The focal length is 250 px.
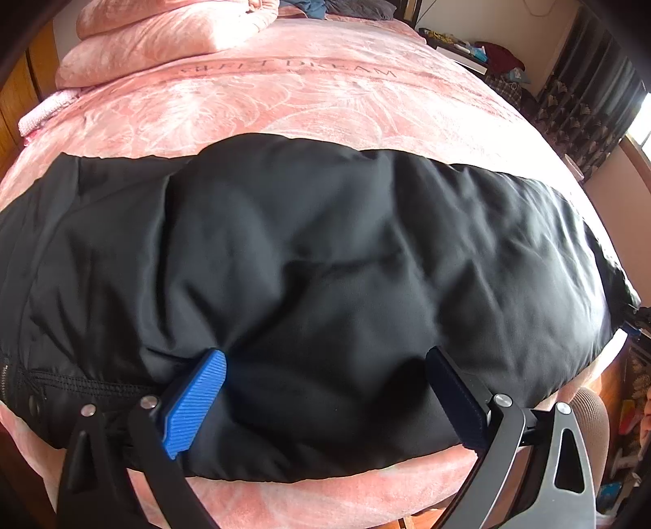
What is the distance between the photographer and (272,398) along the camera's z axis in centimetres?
9.7

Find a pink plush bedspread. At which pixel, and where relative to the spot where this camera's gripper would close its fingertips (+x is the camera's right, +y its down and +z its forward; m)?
(284, 106), offset (-0.046, -0.229, 0.103)

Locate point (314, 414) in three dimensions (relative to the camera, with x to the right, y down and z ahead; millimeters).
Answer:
(-5, 59, 95)

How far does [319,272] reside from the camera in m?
0.121

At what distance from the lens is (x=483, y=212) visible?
0.516 feet

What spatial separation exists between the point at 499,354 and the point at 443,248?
0.071 metres

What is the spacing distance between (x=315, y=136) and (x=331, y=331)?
7.54 inches

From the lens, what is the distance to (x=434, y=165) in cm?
17.6

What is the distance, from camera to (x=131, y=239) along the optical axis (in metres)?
0.113

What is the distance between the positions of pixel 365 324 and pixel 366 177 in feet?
0.316

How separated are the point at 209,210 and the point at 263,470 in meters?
0.132

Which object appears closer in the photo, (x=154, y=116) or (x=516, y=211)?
(x=516, y=211)

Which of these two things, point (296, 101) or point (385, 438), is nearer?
point (385, 438)

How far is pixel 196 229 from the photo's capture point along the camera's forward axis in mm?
116

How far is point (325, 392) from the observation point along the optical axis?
0.100 m

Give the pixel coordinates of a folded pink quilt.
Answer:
(171, 36)

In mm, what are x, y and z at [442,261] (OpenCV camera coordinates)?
(68, -9, 132)

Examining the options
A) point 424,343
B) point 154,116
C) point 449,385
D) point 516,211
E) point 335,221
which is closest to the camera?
point 449,385

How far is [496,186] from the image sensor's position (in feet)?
0.565
